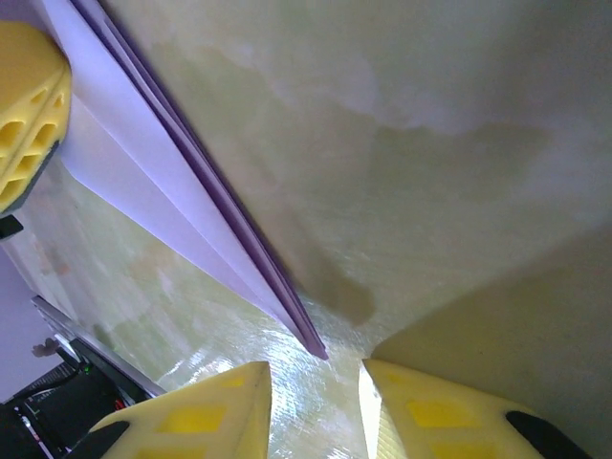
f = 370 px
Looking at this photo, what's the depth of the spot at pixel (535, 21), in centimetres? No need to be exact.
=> 4 cm.
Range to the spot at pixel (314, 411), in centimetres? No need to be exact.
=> 12 cm.
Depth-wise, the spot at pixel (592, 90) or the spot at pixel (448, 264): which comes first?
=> The spot at pixel (592, 90).
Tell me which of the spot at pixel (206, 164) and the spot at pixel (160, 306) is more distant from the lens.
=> The spot at pixel (160, 306).
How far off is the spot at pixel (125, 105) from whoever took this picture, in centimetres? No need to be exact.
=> 10 cm.
